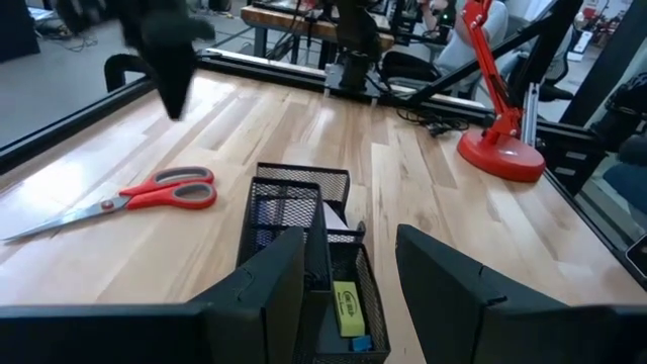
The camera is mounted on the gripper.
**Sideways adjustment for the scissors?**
left: 17.5 centimetres

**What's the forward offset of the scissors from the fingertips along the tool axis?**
24.4 centimetres

